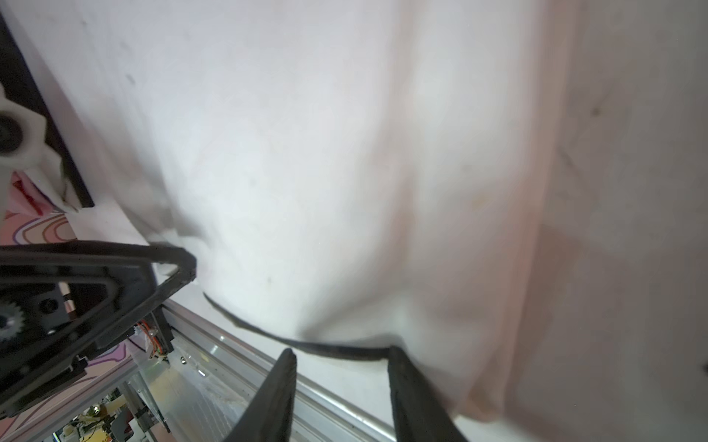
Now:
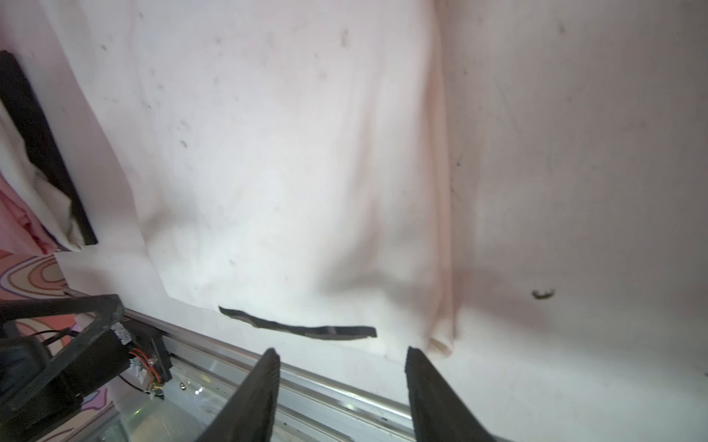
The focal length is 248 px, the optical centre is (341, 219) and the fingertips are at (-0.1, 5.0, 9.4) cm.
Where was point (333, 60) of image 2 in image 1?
out of view
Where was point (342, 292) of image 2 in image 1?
[347, 309]
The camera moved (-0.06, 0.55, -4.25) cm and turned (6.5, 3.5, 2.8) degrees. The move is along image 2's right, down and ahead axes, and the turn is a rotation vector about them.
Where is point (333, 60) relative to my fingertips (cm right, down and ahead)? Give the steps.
Same point in image 1: out of view, so can't triangulate
Depth by eye ≈ 7.8 cm
Right of the camera ≈ -0.2 cm
Down from the camera ≈ -4.7 cm
From the fingertips = (right, down, depth) - fingertips = (-0.2, -4.7, 7.8) - (-0.1, 5.0, 9.4) = (-0.1, -9.7, -1.6) cm
Between the fingers? no
